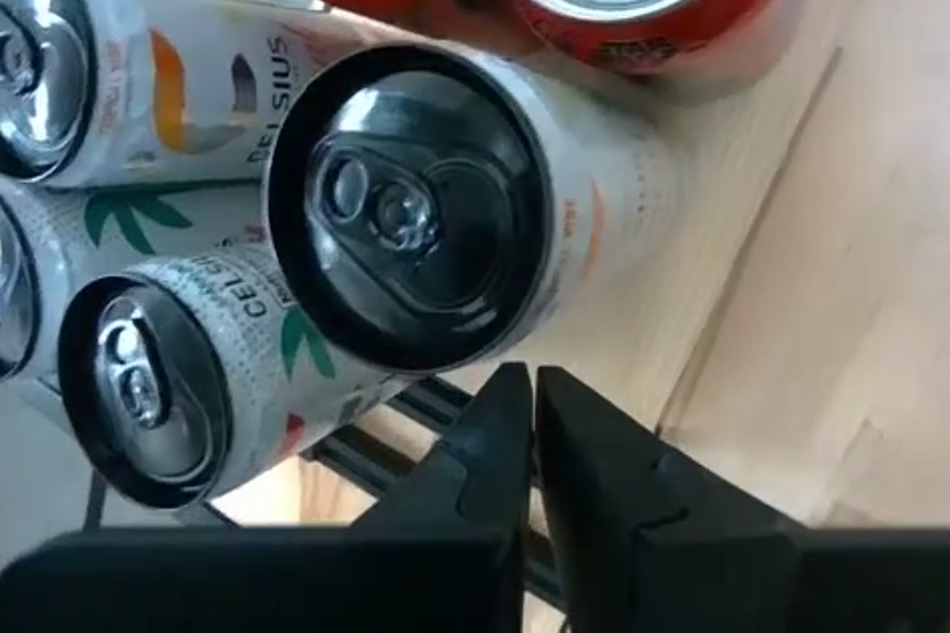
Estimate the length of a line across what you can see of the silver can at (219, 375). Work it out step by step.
Physical size ≈ 5.1 cm
Opposite edges: (154, 259), (270, 465)
Apparent size = √((270 − 154)² + (465 − 259)²) = 236 px
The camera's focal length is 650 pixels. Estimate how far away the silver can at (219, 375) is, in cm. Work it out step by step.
Distance from the camera = focal length × physical size ÷ apparent size = 650 × 5.1 ÷ 236 = 14.0 cm
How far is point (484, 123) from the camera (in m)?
0.114
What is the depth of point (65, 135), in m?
0.141
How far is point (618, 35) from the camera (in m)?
0.120
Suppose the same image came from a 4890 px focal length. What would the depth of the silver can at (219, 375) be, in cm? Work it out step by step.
Distance from the camera = focal length × physical size ÷ apparent size = 4890 × 5.1 ÷ 236 = 105.7 cm
